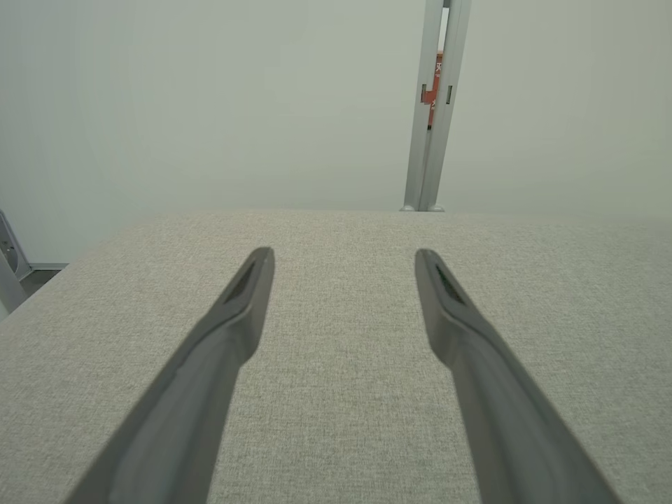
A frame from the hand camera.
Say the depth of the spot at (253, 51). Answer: Maybe 61.9 centimetres.
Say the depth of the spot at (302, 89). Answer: Maybe 65.5 centimetres.
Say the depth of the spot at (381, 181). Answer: Maybe 75.7 centimetres.
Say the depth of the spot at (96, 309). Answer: Maybe 29.3 centimetres.
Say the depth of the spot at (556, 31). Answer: Maybe 60.2 centimetres.
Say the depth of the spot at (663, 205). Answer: Maybe 78.7 centimetres.
